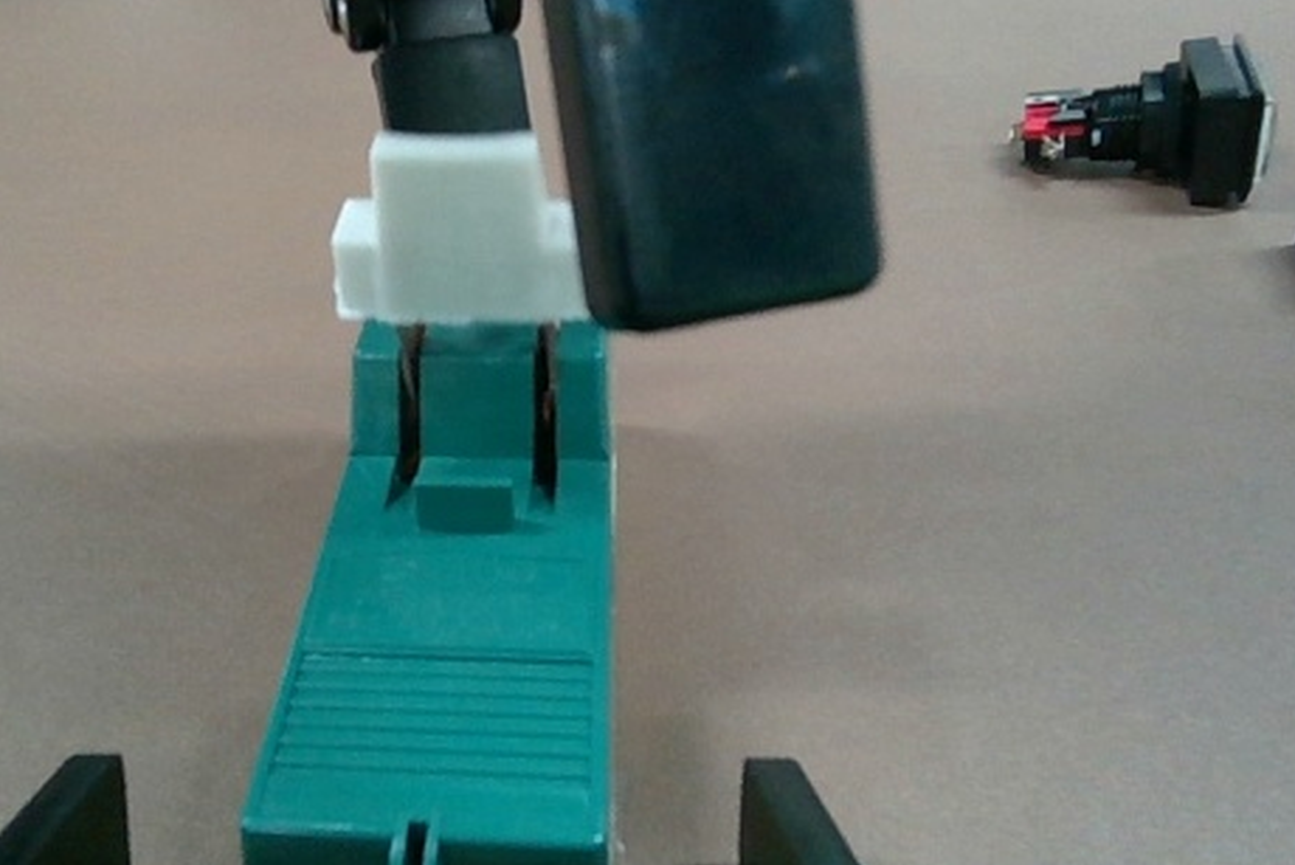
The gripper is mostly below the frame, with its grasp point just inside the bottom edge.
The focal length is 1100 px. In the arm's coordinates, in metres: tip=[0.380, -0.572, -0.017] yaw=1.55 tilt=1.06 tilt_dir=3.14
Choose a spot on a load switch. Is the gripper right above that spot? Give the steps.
Load switch: pixel (437, 683)
Where the gripper would land: (433, 825)
Offset right in the picture: about 0.004 m
Offset up in the picture: about -0.005 m, after correcting for the viewing angle (in raw pixels, the point is above the landing spot)
Picture right, in the arm's axes = (cos(yaw), sin(yaw)) = (cos(1.55), sin(1.55)) = (0.021, 1.000)
Picture up, in the arm's axes = (-sin(yaw), cos(yaw)) = (-1.000, 0.021)
Move = offset right * picture right + offset up * picture up = 0.004 * (0.021, 1.000) + (-0.005) * (-1.000, 0.021) = (0.005, 0.004) m
New position = tip + move = (0.380, -0.572) + (0.005, 0.004) = (0.385, -0.568) m
Length of the move = sqrt(0.005^2 + 0.004^2) = 0.006 m
Lined up (within 0.02 m)? 0.006 < 0.02, so yes
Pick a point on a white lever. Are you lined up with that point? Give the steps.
White lever: pixel (451, 238)
Where the gripper would land: (433, 825)
Offset right in the picture: about 0.008 m
Offset up in the picture: about 0.051 m
Picture right, in the arm's axes = (cos(yaw), sin(yaw)) = (cos(1.55), sin(1.55)) = (0.021, 1.000)
Picture up, in the arm's axes = (-sin(yaw), cos(yaw)) = (-1.000, 0.021)
Move = offset right * picture right + offset up * picture up = 0.008 * (0.021, 1.000) + 0.051 * (-1.000, 0.021) = (-0.051, 0.009) m
New position = tip + move = (0.380, -0.572) + (-0.051, 0.009) = (0.329, -0.563) m
Length of the move = sqrt((-0.051)^2 + 0.009^2) = 0.052 m
Lined up (within 0.02 m)? 0.052 >= 0.02, so no
